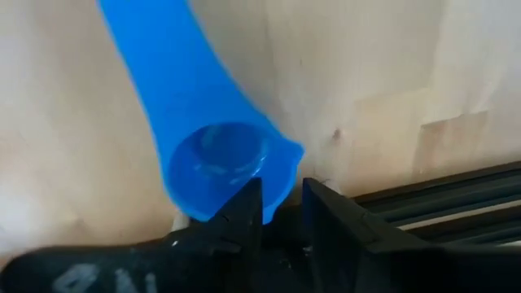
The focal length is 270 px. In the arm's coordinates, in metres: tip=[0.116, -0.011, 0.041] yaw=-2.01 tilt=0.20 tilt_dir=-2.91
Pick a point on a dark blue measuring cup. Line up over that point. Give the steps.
Dark blue measuring cup: at (221, 146)
Spot straight below the gripper: (268, 139)
Gap right in the picture ≈ -0.027 m
Gap up in the picture ≈ -0.004 m
Picture right, in the arm's axes = (cos(yaw), sin(yaw)) = (cos(-2.01), sin(-2.01)) = (-0.425, -0.905)
Picture up, in the arm's axes = (-sin(yaw), cos(yaw)) = (0.905, -0.425)
Move = gap right · picture right + gap up · picture up = -0.027 · (-0.425, -0.905) + (-0.004) · (0.905, -0.425) = (0.008, 0.026) m
New position = tip + move = (0.116, -0.011) + (0.008, 0.026) = (0.124, 0.015) m
Distance to move = √(0.008² + 0.026²) = 0.027 m
Already lined up (within 0.02 m)? 0.027 ≥ 0.02, so no
